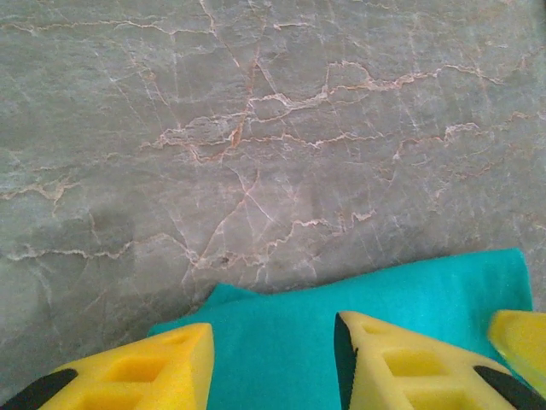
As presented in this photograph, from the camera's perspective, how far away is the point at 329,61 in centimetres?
16.9

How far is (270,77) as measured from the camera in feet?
0.50

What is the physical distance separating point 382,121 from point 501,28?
0.16 meters

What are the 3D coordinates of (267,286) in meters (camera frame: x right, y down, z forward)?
(-0.001, 0.033, 0.139)

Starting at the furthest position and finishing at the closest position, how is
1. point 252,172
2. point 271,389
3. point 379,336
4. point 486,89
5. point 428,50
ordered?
point 486,89
point 428,50
point 252,172
point 271,389
point 379,336

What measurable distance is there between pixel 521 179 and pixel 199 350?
0.27 m

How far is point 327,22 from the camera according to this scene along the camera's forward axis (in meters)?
0.17

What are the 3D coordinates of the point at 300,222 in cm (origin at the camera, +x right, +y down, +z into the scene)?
(1.4, 0.7, 15.0)

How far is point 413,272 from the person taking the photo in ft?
0.53

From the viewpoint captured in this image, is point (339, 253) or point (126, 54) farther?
point (339, 253)

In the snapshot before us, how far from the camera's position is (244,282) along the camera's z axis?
5.30 inches

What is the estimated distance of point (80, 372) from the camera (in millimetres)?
64

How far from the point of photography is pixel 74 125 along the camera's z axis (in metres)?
0.11

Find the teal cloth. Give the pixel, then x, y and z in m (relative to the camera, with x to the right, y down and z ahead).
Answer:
(384, 291), at (0.052, 0.038, 0.149)

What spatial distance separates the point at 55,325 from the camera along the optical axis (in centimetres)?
10.4

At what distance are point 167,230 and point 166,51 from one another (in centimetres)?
6.9

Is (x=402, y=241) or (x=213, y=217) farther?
(x=402, y=241)

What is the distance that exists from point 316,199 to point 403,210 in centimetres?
5.7
